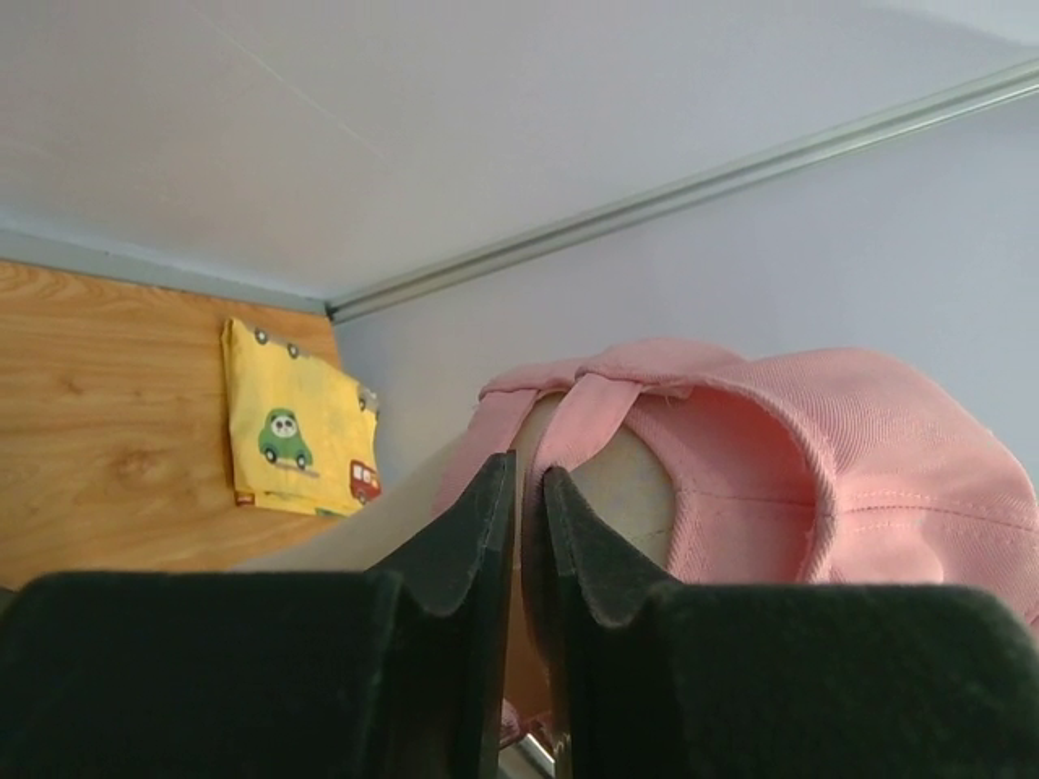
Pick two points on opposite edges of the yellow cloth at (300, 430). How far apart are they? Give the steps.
Real span ≈ 18.0 cm
Edge pixels: (299, 349), (303, 512)
Span in the image = √((303 − 299)² + (512 − 349)²) = 163 px
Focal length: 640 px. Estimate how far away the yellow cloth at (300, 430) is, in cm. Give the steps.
Depth = focal length × real span ÷ span in the image = 640 × 18.0 ÷ 163 = 70.7 cm
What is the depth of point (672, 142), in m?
0.65
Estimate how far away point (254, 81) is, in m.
0.37
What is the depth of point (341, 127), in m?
0.44
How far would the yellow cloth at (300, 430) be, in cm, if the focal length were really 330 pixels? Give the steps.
Depth = focal length × real span ÷ span in the image = 330 × 18.0 ÷ 163 = 36.4 cm
